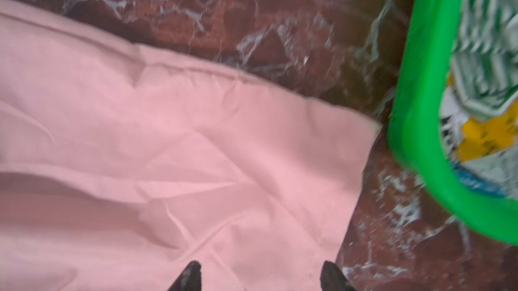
[request] In image space from the wrist cam, does the gripper go up or down toward the green-and-white striped cloth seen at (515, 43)?
A: up B: down
[reply] A
[request] Should the TCP slide left or right to align with the green-and-white striped cloth?
A: left B: right
[reply] B
[request] Is the green perforated basket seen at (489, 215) on the gripper's right or left side?
A: left B: right
[reply] B
[request] How much approach distance remains between the fingertips and the green perforated basket?
A: 0.8 inches B: 1.2 inches
[reply] B
[request] Would moving the gripper 3 inches in its pointing direction leave it still before the green-and-white striped cloth?
A: Yes B: No
[reply] A
